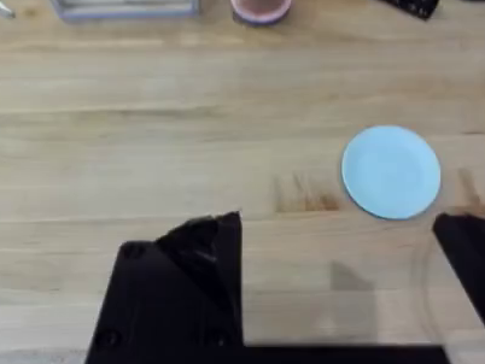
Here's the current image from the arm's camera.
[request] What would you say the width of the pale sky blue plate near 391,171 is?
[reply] 11.6 cm.
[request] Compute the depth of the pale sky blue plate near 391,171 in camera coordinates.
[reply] 51.5 cm.
